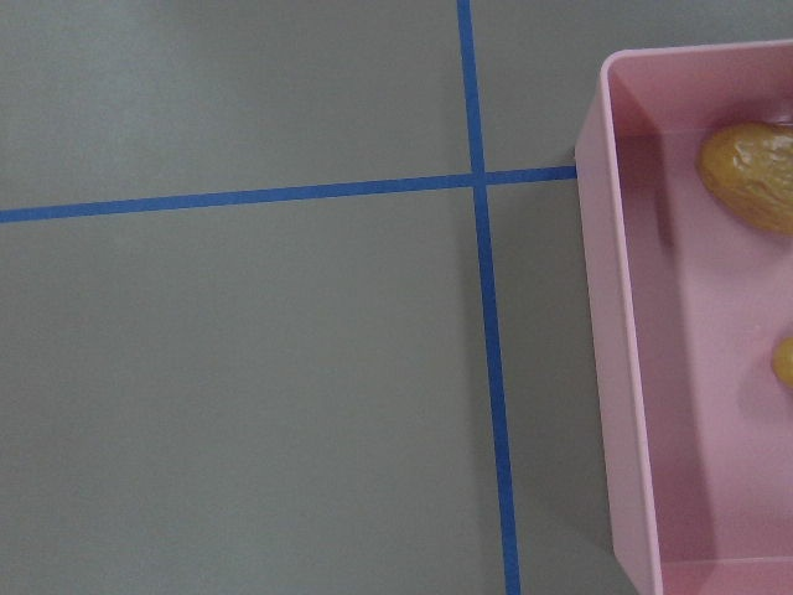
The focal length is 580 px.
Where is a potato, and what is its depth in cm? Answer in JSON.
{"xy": [749, 172], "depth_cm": 36.4}
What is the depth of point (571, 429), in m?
0.394
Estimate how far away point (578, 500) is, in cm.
38.9
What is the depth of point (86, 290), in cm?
42.4
